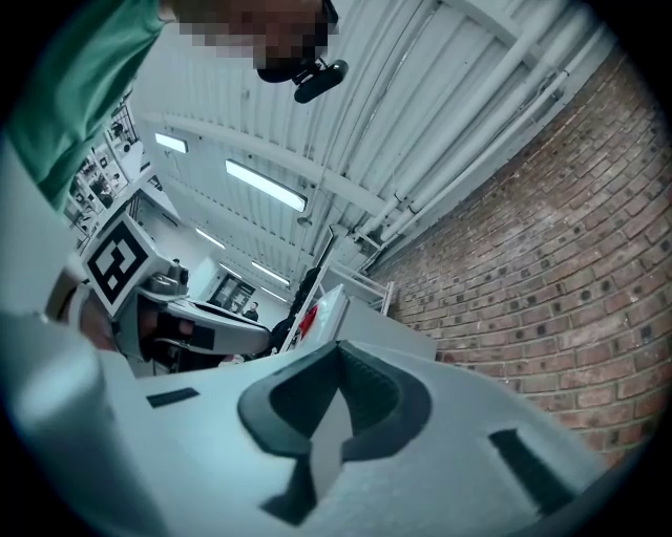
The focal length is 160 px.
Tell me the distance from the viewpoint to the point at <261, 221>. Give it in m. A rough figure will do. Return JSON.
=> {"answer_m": 3.0}
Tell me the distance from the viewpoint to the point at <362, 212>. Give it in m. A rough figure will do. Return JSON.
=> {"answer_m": 2.0}
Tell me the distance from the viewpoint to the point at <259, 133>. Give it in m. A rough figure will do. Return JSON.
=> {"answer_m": 1.5}
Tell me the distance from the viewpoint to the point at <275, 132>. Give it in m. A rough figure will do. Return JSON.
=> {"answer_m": 1.4}
